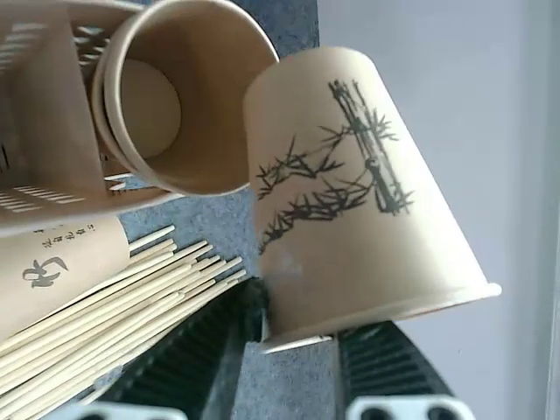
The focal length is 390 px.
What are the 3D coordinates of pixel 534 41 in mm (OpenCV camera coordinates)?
(203, -139, 325)

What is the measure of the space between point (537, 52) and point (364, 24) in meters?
0.17

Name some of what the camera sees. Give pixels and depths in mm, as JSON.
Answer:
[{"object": "wooden chopsticks", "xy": [115, 306], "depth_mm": 323}]

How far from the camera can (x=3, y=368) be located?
270mm

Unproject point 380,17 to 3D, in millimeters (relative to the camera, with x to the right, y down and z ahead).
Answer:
(95, -198, 405)

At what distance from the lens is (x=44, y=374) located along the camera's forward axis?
0.29 metres

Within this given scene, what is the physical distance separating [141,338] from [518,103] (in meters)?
0.39

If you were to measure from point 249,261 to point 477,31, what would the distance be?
0.31 m

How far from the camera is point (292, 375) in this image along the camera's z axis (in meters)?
0.51

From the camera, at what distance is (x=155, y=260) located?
13.66 inches

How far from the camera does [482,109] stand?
0.37m

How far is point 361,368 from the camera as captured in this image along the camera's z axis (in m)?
0.09

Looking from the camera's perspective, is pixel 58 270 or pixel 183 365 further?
pixel 58 270

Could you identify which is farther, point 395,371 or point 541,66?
point 541,66

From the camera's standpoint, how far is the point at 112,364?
1.071ft

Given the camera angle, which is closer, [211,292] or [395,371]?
[395,371]

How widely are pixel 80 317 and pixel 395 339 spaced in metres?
0.28

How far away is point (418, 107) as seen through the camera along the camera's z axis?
0.41 meters
